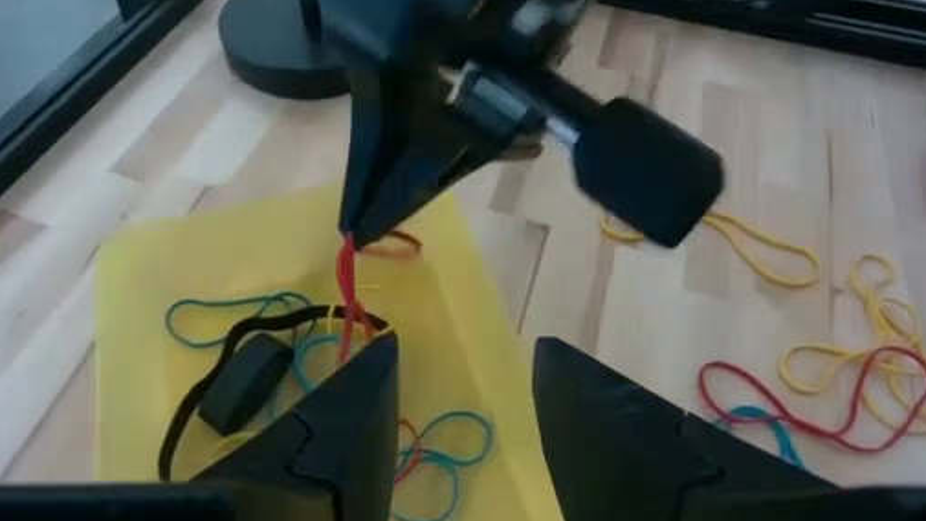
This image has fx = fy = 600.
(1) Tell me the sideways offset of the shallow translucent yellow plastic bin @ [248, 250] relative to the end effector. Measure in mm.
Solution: left by 107
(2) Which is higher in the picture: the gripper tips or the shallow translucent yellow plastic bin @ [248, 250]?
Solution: the shallow translucent yellow plastic bin @ [248, 250]
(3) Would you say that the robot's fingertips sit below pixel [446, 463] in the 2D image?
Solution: no
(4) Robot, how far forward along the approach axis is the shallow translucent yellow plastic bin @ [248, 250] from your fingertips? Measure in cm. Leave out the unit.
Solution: 22.9
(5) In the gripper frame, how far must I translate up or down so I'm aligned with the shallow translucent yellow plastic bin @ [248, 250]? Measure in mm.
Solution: down by 57
